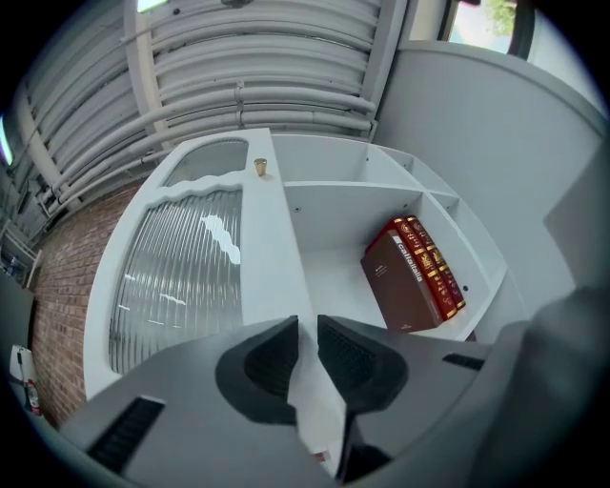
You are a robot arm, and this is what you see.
What is the depth value of the small brass knob in centimeters? Digits only.
19.8

If you measured straight from pixel [318, 302] to pixel [428, 300] with a ruler, what would you get in centimeters? Digits only.
25.9

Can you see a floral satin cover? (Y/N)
N

